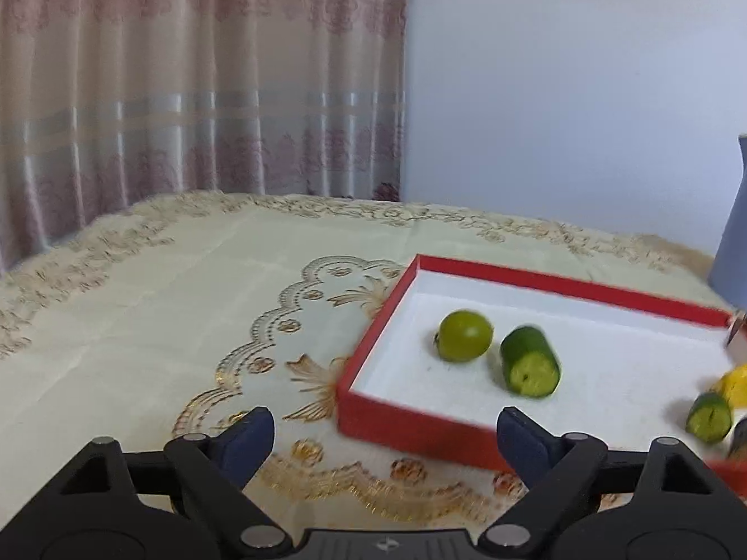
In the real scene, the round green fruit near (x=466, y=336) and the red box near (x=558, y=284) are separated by 0.123 meters, point to point.
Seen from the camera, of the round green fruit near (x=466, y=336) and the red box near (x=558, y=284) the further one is the red box.
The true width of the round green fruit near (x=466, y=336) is 0.037 meters.
